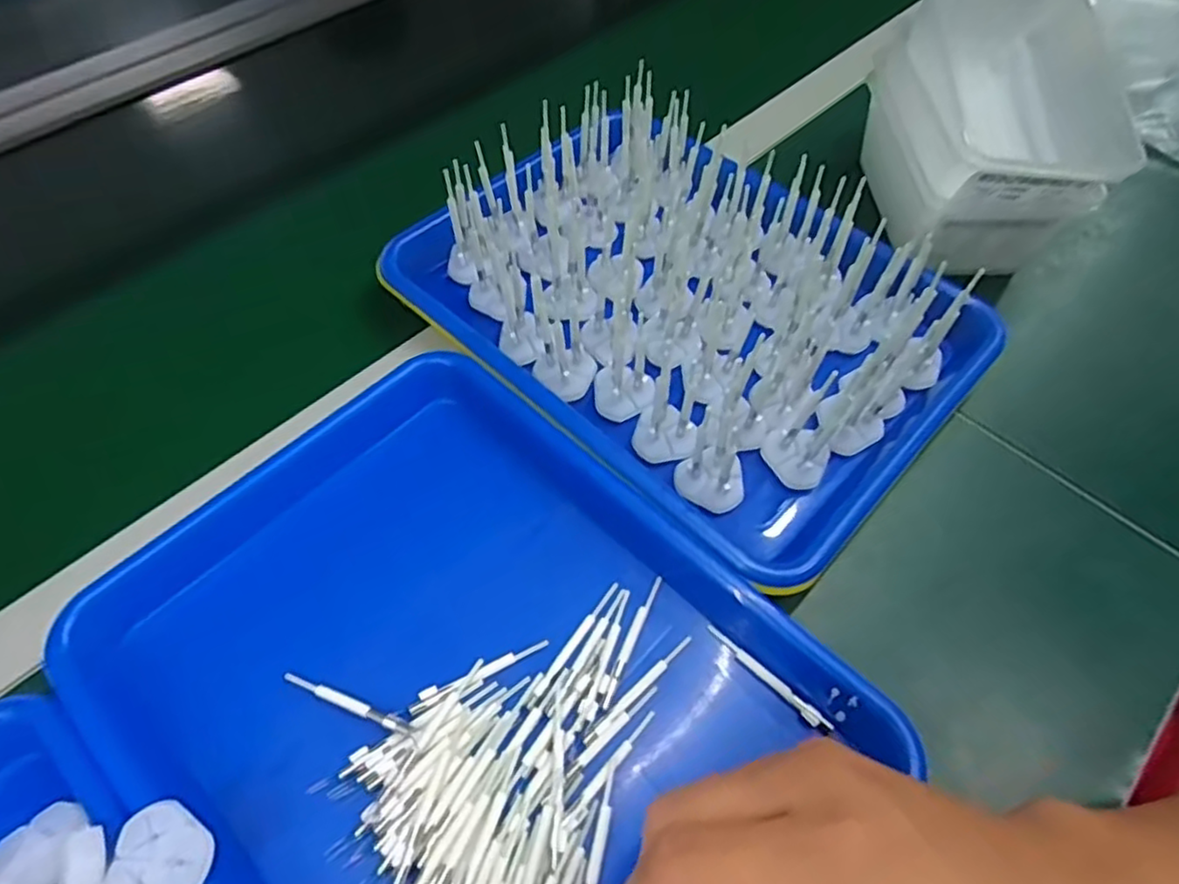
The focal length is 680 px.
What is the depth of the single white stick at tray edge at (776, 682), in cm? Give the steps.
Edge pixels: (709, 625), (830, 732)
True size ~ 7.7 cm
Size in pixels = sqrt((830 - 709)**2 + (732 - 625)**2) = 162 px
Distance from the camera = focal length * true size / size in pixels = 680 * 7.7 / 162 = 32.3 cm
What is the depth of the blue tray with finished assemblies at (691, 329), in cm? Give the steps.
Edge pixels: (476, 142), (897, 480)
True size ~ 33.1 cm
Size in pixels = sqrt((897 - 476)**2 + (480 - 142)**2) = 540 px
Distance from the camera = focal length * true size / size in pixels = 680 * 33.1 / 540 = 41.7 cm
